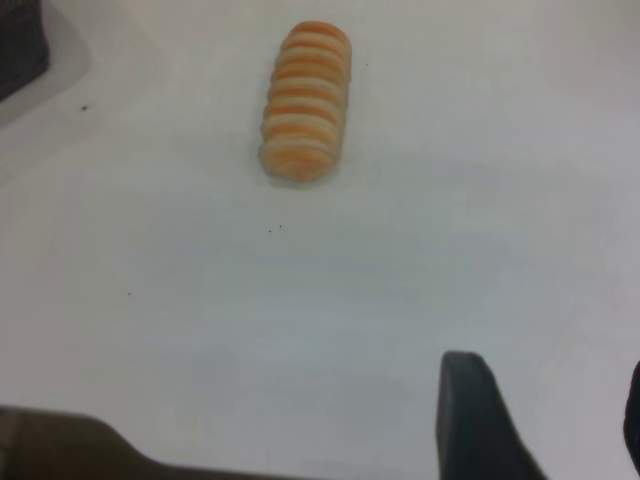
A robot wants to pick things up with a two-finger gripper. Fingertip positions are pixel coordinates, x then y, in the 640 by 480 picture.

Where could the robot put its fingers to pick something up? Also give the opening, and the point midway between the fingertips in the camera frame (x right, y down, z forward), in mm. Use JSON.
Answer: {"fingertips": [[255, 101], [358, 114]], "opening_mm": 85, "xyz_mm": [-7, -113, 503]}

